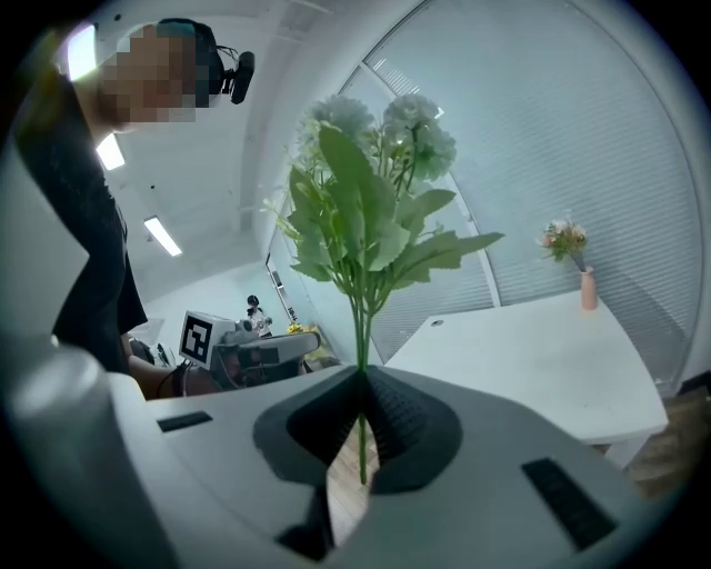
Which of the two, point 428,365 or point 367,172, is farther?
point 428,365

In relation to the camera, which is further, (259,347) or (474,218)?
(474,218)

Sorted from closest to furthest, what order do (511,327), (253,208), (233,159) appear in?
(511,327) < (233,159) < (253,208)

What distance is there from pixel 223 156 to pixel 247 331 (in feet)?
9.471

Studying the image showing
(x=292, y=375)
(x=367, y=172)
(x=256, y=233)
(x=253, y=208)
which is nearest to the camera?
(x=367, y=172)

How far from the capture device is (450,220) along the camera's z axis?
70.8 cm

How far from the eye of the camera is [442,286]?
2.791 ft

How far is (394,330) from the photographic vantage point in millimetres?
1249

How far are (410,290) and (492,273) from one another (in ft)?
1.587

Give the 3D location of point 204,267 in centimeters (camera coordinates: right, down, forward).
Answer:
(-346.6, -34.0, 302.5)

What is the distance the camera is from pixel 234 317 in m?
3.184

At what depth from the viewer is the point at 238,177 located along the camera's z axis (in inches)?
84.69

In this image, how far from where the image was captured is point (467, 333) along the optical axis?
594 mm

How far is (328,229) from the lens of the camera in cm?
10.2

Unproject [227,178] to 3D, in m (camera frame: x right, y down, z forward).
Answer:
(-2.095, -1.670, 2.031)

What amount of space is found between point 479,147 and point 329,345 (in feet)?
8.593

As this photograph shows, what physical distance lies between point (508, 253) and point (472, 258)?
162 millimetres

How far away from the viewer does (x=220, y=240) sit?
3265mm

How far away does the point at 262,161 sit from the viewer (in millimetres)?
2017

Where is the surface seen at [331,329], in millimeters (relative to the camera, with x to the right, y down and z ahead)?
(-340, 618, 2129)

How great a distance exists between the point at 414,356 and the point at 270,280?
3844mm

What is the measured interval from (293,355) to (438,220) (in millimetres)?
832

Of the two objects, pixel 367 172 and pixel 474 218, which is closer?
pixel 367 172
